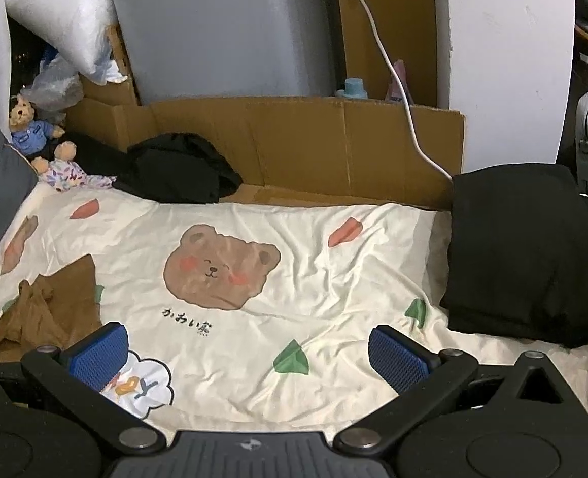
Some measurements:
**Question:** what is distance of the cream bear-print bedsheet at (306,260) to the camera
**Answer:** roughly 652 mm

**Question:** what is distance of pixel (409,218) to the camera
**Answer:** roughly 693 mm

**Question:** what is distance of pixel (87,468) to the camera
**Answer:** roughly 42 mm

